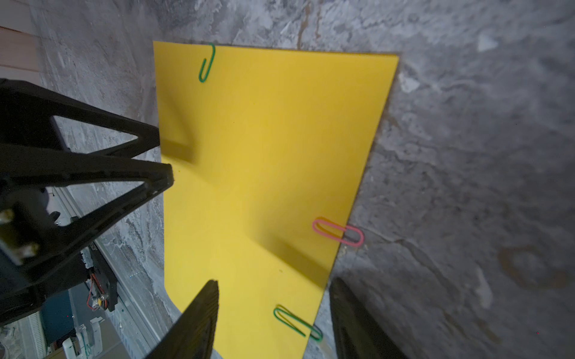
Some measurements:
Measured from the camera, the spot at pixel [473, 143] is 0.062 m away.
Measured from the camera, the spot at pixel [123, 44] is 0.176 m away.
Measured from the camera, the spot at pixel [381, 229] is 0.082 m away.
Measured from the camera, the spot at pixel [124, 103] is 0.194 m away.
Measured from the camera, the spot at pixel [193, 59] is 0.125 m away.
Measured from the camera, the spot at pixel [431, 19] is 0.063 m away.
